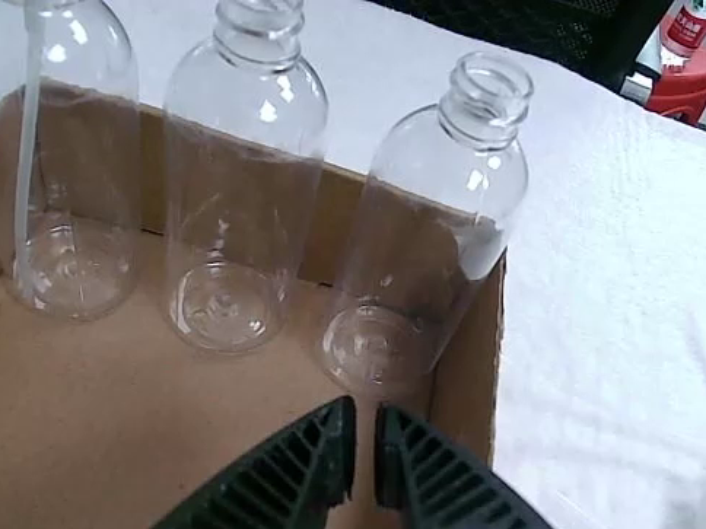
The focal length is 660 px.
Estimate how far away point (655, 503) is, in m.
0.250
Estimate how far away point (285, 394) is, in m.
0.230
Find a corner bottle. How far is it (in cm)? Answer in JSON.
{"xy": [419, 233], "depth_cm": 17.7}
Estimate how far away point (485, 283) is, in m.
0.217
